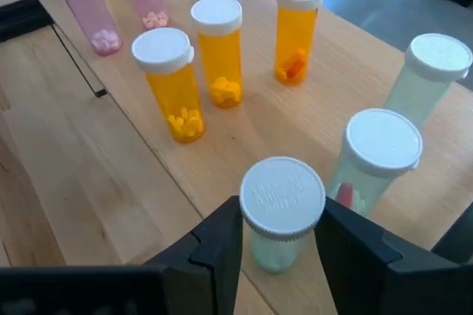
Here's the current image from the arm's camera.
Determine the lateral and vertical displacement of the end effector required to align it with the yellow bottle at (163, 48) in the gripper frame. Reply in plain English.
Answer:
Roughly 5.2 cm left and 5.7 cm up.
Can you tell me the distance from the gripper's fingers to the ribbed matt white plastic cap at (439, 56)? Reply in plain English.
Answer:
Looks like 9.4 cm.
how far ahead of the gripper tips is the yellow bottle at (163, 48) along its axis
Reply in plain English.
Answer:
Roughly 3.9 cm.
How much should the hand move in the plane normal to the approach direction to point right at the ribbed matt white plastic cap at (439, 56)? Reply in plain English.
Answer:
Move 6.9 cm right and 5.4 cm up.
